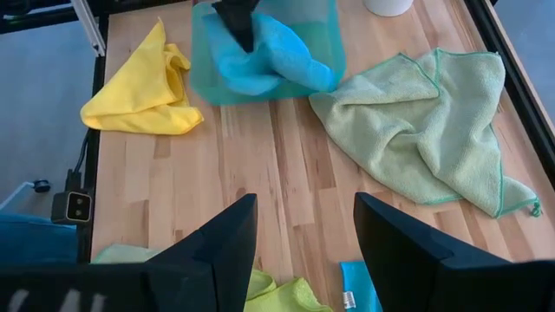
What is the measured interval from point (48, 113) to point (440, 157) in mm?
1899

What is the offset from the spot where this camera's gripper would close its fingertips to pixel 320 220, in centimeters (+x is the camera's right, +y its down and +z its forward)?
(4.8, 8.0, 32.6)

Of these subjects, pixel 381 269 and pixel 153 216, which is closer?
pixel 381 269

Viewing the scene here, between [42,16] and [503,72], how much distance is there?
2.965ft

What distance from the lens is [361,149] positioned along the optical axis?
1.477ft

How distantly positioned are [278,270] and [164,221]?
19.9 centimetres

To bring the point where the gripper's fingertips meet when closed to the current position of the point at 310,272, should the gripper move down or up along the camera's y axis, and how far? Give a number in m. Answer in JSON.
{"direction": "down", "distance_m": 0.151}

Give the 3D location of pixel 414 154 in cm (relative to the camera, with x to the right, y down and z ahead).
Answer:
(21.2, -0.3, 45.0)

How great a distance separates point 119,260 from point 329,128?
382mm

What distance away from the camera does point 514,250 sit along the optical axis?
40.2 cm

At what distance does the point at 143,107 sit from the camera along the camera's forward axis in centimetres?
49.0

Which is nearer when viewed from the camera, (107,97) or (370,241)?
(370,241)

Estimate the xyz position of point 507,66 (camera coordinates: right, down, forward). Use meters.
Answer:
(0.389, -0.156, 0.481)

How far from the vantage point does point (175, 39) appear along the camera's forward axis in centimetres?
56.9

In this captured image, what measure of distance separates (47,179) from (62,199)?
1305mm

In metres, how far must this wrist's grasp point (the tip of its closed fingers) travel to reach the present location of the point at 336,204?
0.345

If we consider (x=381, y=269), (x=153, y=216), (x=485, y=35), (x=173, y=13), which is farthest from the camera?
(x=173, y=13)

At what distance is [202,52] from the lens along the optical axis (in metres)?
0.543

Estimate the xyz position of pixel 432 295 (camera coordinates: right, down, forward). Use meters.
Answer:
(0.033, 0.030, 0.061)

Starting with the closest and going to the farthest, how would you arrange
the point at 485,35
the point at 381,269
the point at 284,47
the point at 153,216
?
the point at 381,269 → the point at 284,47 → the point at 153,216 → the point at 485,35

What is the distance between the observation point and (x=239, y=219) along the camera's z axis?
0.267ft

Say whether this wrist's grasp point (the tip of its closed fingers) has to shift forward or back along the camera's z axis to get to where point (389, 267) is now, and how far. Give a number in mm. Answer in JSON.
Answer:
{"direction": "back", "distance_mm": 31}

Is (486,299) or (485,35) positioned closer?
(486,299)

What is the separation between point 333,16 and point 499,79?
31.2 cm

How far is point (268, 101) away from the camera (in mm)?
508

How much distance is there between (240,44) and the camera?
380mm

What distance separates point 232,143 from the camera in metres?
0.488
